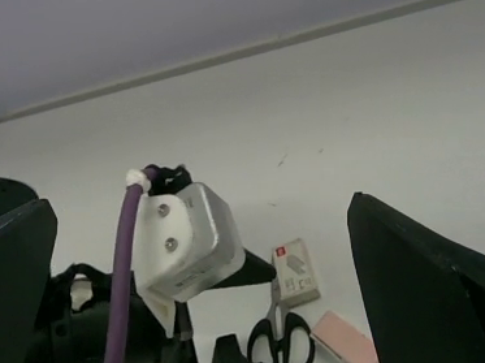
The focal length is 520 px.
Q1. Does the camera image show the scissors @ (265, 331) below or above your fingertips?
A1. Below

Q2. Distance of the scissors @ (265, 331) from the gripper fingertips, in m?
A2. 0.320 m

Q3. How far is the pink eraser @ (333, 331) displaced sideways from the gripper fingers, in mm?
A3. Right by 90 mm

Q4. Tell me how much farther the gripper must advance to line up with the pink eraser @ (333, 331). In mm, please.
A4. 55 mm

